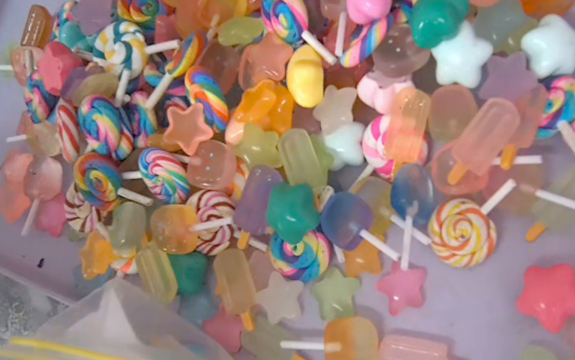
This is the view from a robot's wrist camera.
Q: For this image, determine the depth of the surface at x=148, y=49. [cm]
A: The camera is 24.1 cm from the surface at x=148, y=49.
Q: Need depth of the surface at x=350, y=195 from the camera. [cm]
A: Looks like 19.7 cm.
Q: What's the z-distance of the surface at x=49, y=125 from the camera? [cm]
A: Maybe 27.8 cm.
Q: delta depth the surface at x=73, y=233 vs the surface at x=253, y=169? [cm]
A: The gap is 6.0 cm.
